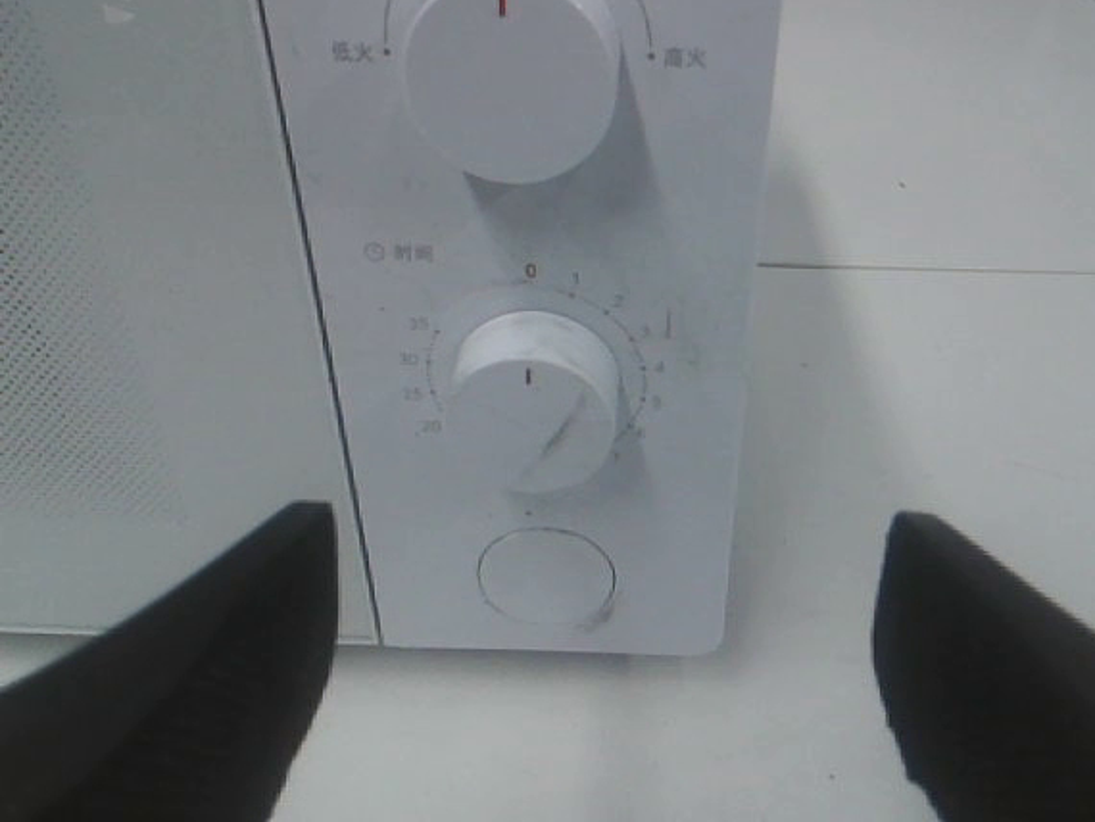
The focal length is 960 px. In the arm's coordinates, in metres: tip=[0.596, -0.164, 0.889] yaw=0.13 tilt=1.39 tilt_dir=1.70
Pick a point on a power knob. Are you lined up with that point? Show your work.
Power knob: at (508, 64)
Spot straight below the gripper: below the picture
Offset right in the picture ≈ -0.018 m
Offset up in the picture ≈ 0.073 m
Picture right, in the arm's axes = (cos(yaw), sin(yaw)) = (cos(0.13), sin(0.13)) = (0.992, 0.130)
Picture up, in the arm's axes = (-sin(yaw), cos(yaw)) = (-0.130, 0.992)
Move = offset right × picture right + offset up × picture up = -0.018 × (0.992, 0.130) + 0.073 × (-0.130, 0.992) = (-0.027, 0.070) m
Goal = tip + move = (0.596, -0.164) + (-0.027, 0.070) = (0.569, -0.094) m
Length of the move = √((-0.027)² + 0.070²) = 0.075 m
Lined up (within 0.02 m)? 0.075 ≥ 0.02, so no
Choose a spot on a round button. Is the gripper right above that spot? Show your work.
Round button: at (550, 579)
Spot straight below the gripper: below the picture
Offset right in the picture ≈ -0.013 m
Offset up in the picture ≈ 0.090 m
Picture right, in the arm's axes = (cos(yaw), sin(yaw)) = (cos(0.13), sin(0.13)) = (0.992, 0.130)
Picture up, in the arm's axes = (-sin(yaw), cos(yaw)) = (-0.130, 0.992)
Move = offset right × picture right + offset up × picture up = -0.013 × (0.992, 0.130) + 0.090 × (-0.130, 0.992) = (-0.025, 0.088) m
Goal = tip + move = (0.596, -0.164) + (-0.025, 0.088) = (0.571, -0.076) m
Length of the move = √((-0.025)² + 0.088²) = 0.091 m
Lined up (within 0.02 m)? 0.091 ≥ 0.02, so no
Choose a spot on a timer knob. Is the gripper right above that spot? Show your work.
Timer knob: at (535, 396)
Spot straight below the gripper: below the picture
Offset right in the picture ≈ -0.015 m
Offset up in the picture ≈ 0.074 m
Picture right, in the arm's axes = (cos(yaw), sin(yaw)) = (cos(0.13), sin(0.13)) = (0.992, 0.130)
Picture up, in the arm's axes = (-sin(yaw), cos(yaw)) = (-0.130, 0.992)
Move = offset right × picture right + offset up × picture up = -0.015 × (0.992, 0.130) + 0.074 × (-0.130, 0.992) = (-0.025, 0.071) m
Goal = tip + move = (0.596, -0.164) + (-0.025, 0.071) = (0.571, -0.093) m
Length of the move = √((-0.025)² + 0.071²) = 0.075 m
Lined up (within 0.02 m)? 0.075 ≥ 0.02, so no
